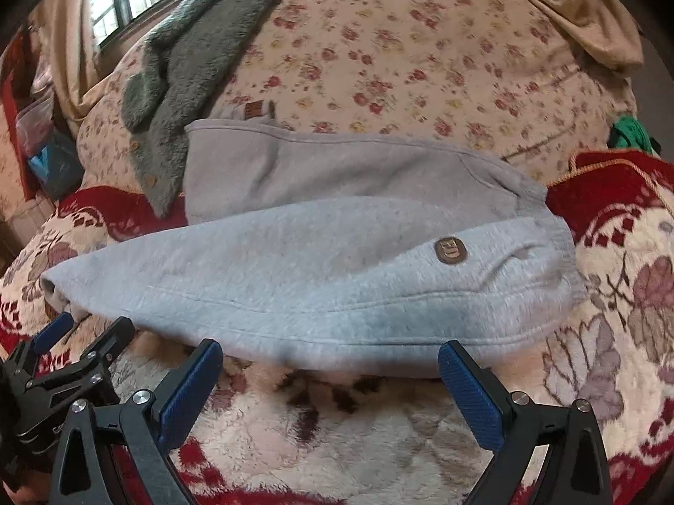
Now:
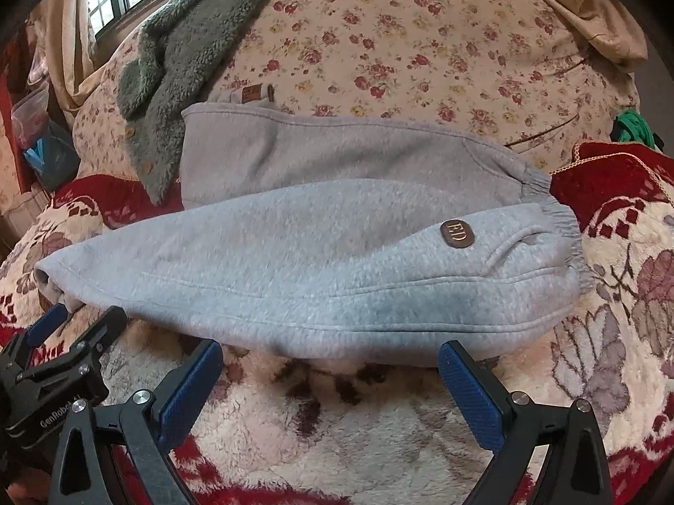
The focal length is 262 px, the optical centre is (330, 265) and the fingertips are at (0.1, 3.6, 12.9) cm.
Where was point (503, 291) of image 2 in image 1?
[494, 306]
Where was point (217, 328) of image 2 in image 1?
[222, 342]
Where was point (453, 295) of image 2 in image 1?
[444, 310]
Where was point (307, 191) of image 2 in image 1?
[307, 208]
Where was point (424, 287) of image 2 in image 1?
[417, 302]
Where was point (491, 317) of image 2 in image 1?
[481, 330]
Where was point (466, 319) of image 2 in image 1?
[457, 333]
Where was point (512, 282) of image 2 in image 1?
[503, 296]
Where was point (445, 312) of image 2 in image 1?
[436, 327]
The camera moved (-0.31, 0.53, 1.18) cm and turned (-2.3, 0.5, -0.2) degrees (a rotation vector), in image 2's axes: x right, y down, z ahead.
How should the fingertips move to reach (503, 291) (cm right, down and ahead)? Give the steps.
Same point in image 1: (494, 306)
Lens distortion: too large to triangulate
Depth by eye ≈ 16.0 cm
Right of the camera ≈ 12.6 cm
Down from the camera ≈ 1.9 cm
Offset = (right, down, depth) − fingertips = (12.6, 1.9, 16.0) − (0.1, 3.6, 12.9) = (12.5, -1.7, 3.1) cm
Between the fingers? no
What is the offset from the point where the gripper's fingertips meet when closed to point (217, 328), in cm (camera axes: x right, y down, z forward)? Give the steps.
Same point in image 1: (222, 342)
Lens distortion: small
Corrected for the turn = (222, 342) rotated by (2.3, -0.5, 0.2) degrees = (220, 331)
Shift in x = 220 − 217 = 3 px, too small to triangulate
Depth by eye ≈ 17.6 cm
Right of the camera ≈ -8.3 cm
Down from the camera ≈ 4.6 cm
Offset = (right, down, depth) − fingertips = (-8.3, 4.6, 17.6) − (0.1, 3.6, 12.9) = (-8.4, 1.0, 4.7) cm
Between the fingers? no
